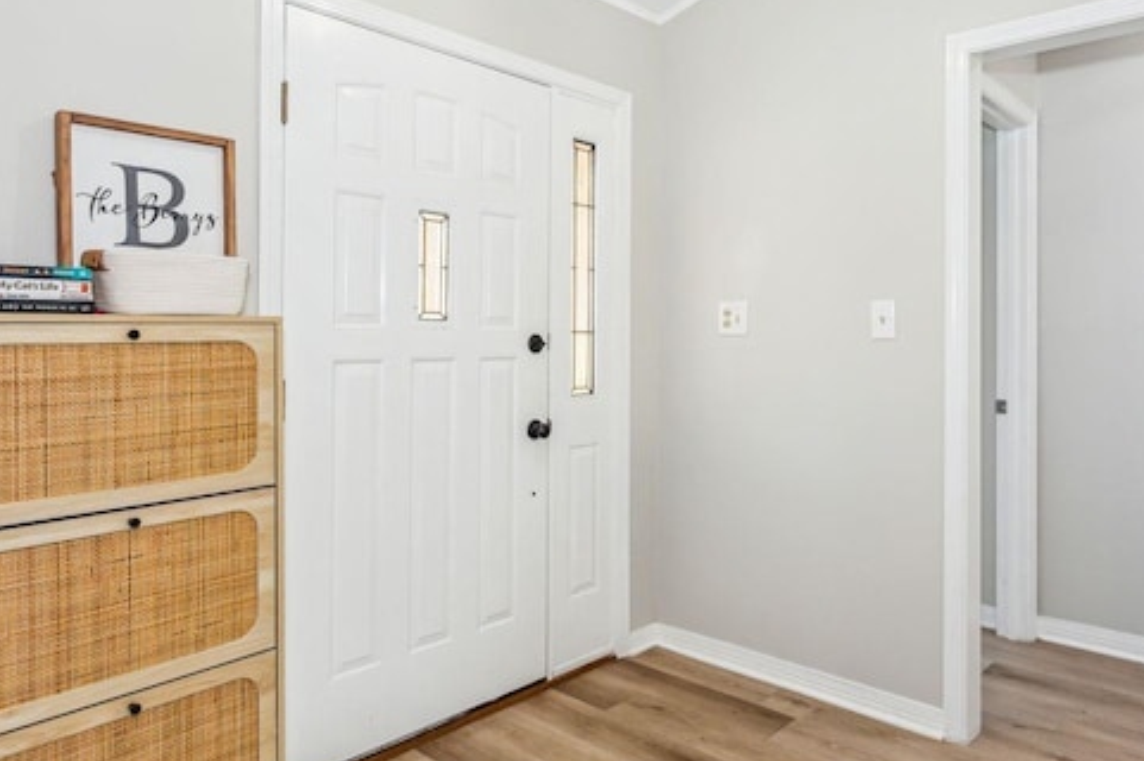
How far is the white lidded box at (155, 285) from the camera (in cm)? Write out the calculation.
Endpoints: (80, 262), (249, 269)
True size ≈ 34.1 cm
Apparent size = sqrt((249 - 80)^2 + (269 - 262)^2) = 169 px
Focal length ≈ 820 px
Distance = focal length * true size / apparent size = 820 * 34.1 / 169 = 165.5 cm
